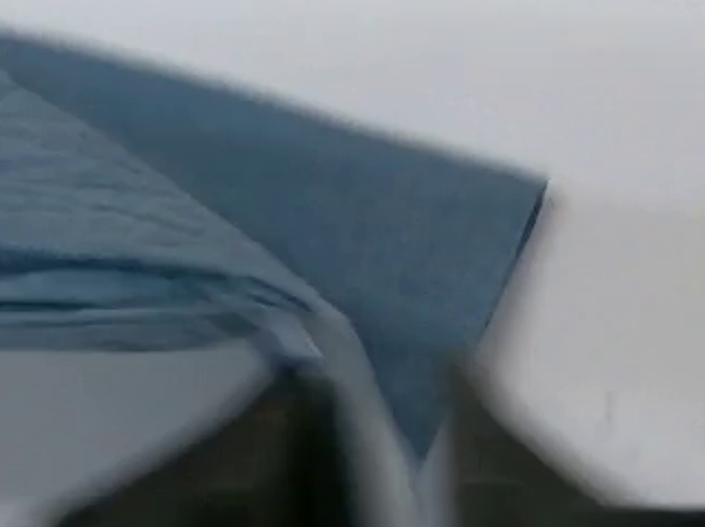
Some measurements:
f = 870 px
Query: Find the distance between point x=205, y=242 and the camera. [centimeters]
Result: 38.9 centimeters.
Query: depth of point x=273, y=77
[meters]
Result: 0.452 meters.
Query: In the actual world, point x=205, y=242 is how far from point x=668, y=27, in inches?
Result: 10.0 inches.
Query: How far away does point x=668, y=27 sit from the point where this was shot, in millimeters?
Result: 427 millimeters.
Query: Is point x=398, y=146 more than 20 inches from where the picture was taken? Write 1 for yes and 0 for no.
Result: 0
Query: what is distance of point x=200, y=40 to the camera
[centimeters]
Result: 46.9 centimeters.
